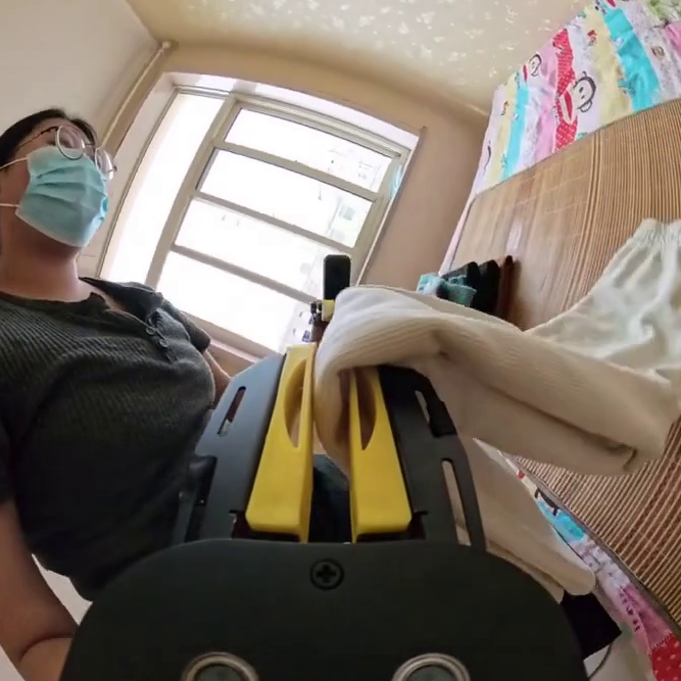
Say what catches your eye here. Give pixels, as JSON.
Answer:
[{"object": "white pants", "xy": [551, 363]}, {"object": "window", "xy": [263, 201]}]

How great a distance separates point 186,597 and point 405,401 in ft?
0.261

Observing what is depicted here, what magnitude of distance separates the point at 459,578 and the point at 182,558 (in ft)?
0.180

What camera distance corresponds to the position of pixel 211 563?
0.137 ft

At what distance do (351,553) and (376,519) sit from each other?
0.047ft

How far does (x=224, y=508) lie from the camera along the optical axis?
0.190 feet

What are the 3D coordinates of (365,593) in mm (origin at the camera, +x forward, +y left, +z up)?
(40, -5, -45)

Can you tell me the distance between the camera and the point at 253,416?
3.27 inches

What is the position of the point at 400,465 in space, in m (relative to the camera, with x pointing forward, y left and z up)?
(0.072, -0.017, -0.033)

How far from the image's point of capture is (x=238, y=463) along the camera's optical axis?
69mm

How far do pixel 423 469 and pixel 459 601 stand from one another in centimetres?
3.6

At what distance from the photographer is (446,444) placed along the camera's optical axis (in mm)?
77

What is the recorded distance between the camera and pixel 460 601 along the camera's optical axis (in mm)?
37

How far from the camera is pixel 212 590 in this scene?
1.47 inches

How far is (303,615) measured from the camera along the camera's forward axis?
0.036 meters
